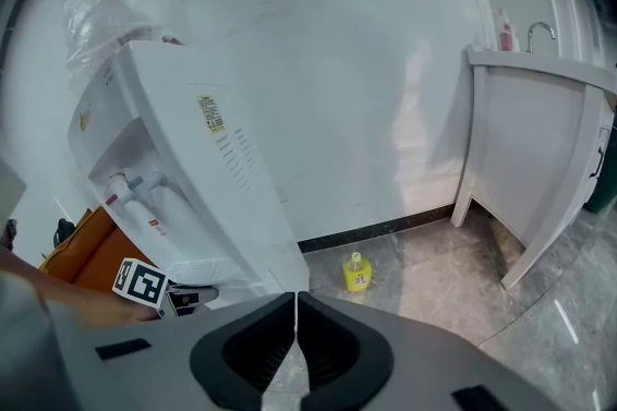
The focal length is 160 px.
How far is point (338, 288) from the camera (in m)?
0.631
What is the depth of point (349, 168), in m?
0.544
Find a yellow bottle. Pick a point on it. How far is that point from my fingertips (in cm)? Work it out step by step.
Where the fingertips would meet: at (288, 293), depth ≈ 10.7 cm
Yellow bottle: at (357, 274), depth ≈ 52.1 cm
Ahead = object depth − fingertip depth = 52.1 − 10.7 = 41.4 cm
Right of the fingertips ≈ 20.3 cm
Down from the fingertips ≈ 14.4 cm
Distance = √(ahead² + right² + down²) = √(41.4² + 20.3² + 14.4²) = 48.3 cm
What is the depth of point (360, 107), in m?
0.424
